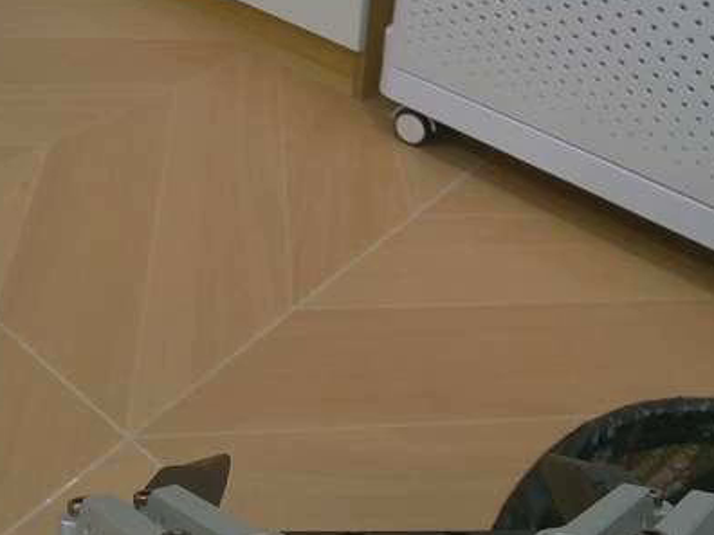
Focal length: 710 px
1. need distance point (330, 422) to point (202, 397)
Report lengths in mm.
114 mm
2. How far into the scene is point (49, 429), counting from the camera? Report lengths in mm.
582 mm
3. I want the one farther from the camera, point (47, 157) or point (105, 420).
Point (47, 157)
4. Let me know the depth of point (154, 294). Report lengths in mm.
702 mm
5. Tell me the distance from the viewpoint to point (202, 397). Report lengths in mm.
617 mm
